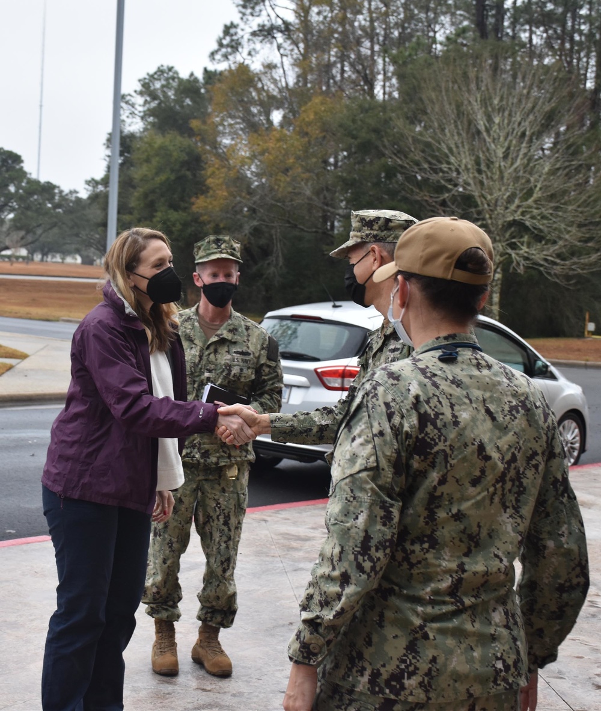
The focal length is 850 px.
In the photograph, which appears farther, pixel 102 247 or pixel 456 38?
pixel 102 247

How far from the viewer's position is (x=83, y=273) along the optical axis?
75.6 meters

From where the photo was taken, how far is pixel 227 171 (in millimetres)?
35219

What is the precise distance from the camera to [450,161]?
28.1m

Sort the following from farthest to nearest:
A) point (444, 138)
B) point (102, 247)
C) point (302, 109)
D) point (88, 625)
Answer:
point (102, 247) > point (302, 109) > point (444, 138) > point (88, 625)

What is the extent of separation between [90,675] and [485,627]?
168 centimetres

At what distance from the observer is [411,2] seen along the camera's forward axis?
4088cm

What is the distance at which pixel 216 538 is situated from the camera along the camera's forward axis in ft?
13.1

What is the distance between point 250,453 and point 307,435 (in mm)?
930

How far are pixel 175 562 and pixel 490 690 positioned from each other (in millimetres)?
2352

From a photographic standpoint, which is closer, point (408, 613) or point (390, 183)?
point (408, 613)

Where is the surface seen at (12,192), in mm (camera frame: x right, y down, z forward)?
(-24489, -13844, 72062)

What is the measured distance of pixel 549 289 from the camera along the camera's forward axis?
33469mm

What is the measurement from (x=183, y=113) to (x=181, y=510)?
150ft

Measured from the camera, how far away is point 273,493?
7770 mm

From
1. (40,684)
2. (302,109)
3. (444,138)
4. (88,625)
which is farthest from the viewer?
(302,109)

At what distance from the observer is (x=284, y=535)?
6.16 m

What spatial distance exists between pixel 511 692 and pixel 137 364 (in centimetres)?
175

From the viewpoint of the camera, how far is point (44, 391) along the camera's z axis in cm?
1312

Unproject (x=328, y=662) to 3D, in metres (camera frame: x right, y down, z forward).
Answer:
(0.06, 0.69, 1.90)

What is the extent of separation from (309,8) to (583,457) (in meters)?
33.5

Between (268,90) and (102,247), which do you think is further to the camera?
(102,247)

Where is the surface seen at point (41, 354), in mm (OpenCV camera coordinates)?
(-5621, -20, 18344)
